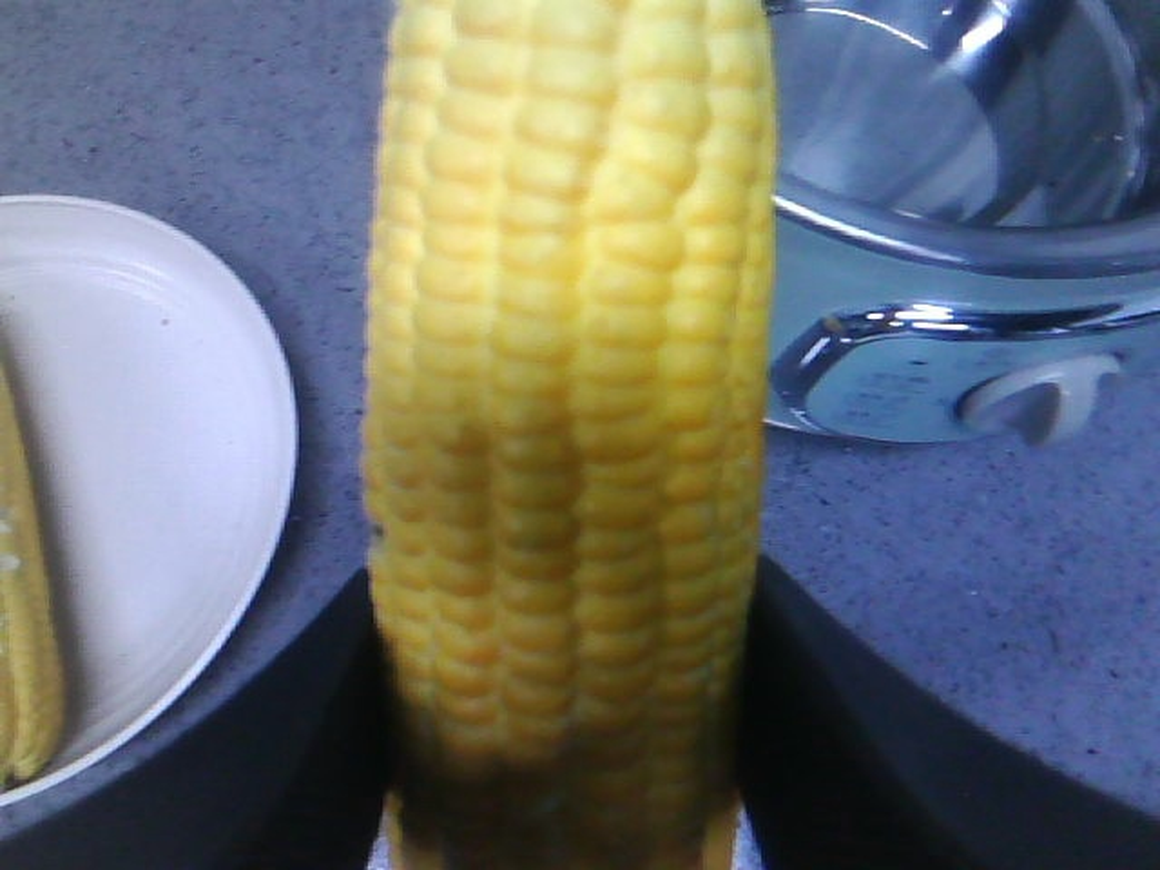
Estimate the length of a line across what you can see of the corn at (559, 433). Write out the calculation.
Actual size ≈ 4.1 cm
Edges: (364, 427), (761, 441)
Apparent size = √((761 - 364)² + (441 - 427)²) = 397 px
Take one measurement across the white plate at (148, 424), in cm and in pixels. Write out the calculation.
Actual size ≈ 17.3 cm
Edges: (148, 218), (148, 724)
Apparent size = 724 - 218 = 506 px
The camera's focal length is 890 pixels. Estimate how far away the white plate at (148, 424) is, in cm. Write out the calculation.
Distance from the camera = focal length × actual size / apparent size = 890 × 17.3 / 506 = 30.4 cm
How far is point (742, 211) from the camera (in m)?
0.083
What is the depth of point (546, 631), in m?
0.087
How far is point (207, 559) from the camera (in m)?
0.287
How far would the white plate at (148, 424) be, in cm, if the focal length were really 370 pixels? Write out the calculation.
Distance from the camera = focal length × actual size / apparent size = 370 × 17.3 / 506 = 12.7 cm
